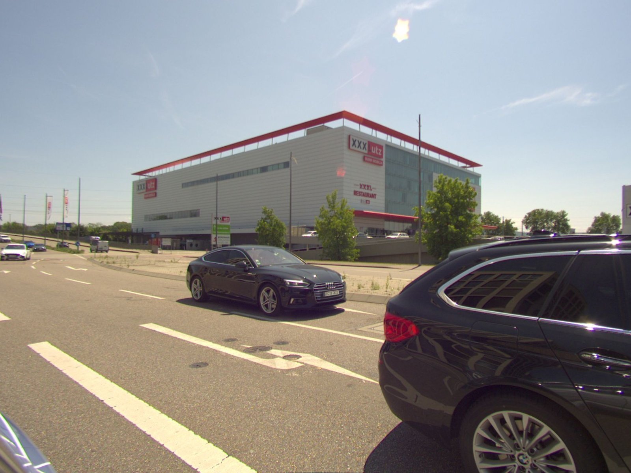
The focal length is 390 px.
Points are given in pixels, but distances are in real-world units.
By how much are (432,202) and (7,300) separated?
29.1 metres

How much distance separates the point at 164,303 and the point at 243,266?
277 cm

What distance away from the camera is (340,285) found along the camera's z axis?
800 centimetres

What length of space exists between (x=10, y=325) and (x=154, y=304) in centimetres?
289

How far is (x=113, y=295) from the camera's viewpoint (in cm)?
1122

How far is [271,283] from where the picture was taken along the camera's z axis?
7746mm

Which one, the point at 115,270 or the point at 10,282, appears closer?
the point at 10,282

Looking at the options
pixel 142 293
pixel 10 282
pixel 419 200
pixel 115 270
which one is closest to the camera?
pixel 142 293

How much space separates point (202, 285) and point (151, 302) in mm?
1419

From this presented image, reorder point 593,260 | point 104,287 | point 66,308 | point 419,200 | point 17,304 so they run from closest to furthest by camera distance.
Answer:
point 593,260 < point 66,308 < point 17,304 < point 104,287 < point 419,200

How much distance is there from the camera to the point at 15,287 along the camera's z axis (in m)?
13.8

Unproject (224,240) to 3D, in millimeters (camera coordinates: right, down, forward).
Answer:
(-13013, 556, 57005)

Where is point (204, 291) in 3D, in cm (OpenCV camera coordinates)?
(-268, 130, 962)

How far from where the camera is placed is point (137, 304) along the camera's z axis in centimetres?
962

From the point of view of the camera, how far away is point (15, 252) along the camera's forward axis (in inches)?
1393

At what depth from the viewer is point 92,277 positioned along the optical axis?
59.6ft

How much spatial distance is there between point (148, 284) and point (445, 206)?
24.6m

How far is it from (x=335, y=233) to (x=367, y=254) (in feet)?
14.5

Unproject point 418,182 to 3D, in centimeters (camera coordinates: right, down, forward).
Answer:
(805, -407, 3043)

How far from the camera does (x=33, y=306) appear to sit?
939 cm

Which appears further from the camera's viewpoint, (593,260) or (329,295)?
(329,295)

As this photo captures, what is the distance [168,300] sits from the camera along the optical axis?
399 inches
